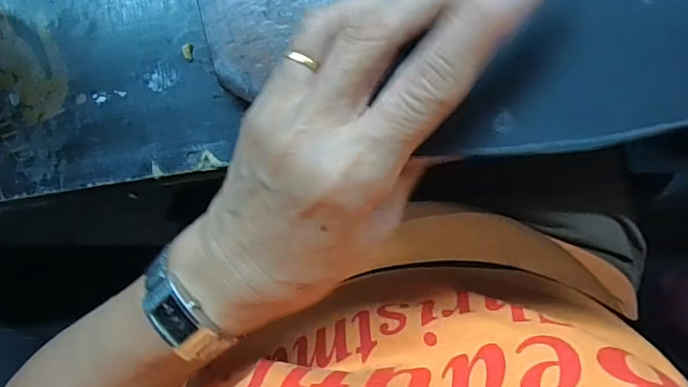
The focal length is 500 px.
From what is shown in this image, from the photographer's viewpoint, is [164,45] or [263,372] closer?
[263,372]

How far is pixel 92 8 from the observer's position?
32.2 centimetres

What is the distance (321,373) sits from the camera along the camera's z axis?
23.2 centimetres

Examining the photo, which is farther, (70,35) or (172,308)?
(70,35)

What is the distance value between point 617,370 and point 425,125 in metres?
0.136

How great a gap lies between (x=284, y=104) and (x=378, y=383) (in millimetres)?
129

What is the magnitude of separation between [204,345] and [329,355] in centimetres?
7.5

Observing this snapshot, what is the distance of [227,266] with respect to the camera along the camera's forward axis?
0.667ft

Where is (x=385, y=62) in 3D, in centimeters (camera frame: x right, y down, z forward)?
(1.3, -4.4, 17.5)

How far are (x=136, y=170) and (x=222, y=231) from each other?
15.0 cm

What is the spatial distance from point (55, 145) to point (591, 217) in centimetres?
43.0

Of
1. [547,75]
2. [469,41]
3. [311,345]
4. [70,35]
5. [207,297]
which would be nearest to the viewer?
[469,41]

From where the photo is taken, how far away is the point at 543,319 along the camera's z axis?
0.249 metres

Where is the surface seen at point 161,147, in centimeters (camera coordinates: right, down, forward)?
(-12.4, -3.1, 32.3)

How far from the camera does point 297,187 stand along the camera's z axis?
172mm

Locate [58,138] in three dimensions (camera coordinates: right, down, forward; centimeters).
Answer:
(-19.9, -3.9, 32.2)

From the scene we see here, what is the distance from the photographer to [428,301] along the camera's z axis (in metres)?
0.271

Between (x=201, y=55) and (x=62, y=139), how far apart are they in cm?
11.4

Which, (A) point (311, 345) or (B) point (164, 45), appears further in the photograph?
(B) point (164, 45)

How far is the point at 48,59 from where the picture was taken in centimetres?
32.1

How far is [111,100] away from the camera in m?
0.323

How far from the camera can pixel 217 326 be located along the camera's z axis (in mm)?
214

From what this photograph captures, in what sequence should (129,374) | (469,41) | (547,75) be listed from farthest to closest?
(129,374) > (547,75) > (469,41)
